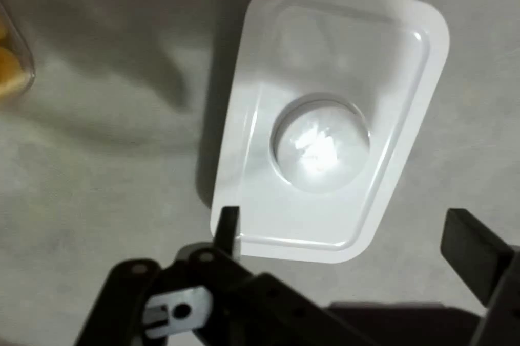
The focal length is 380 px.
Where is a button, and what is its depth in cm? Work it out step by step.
Position in the image: (323, 147)
Edge pixels: (274, 159), (366, 132)
Size in the image = √((366 - 274)² + (159 - 132)²) = 96 px
True size ≈ 5.1 cm
Distance from the camera = focal length × true size / size in the image = 380 × 5.1 / 96 = 20.2 cm
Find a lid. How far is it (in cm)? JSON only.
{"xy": [300, 217], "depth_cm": 23.2}
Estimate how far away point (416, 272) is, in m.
0.309
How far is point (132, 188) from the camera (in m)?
0.241
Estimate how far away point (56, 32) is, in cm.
19.4
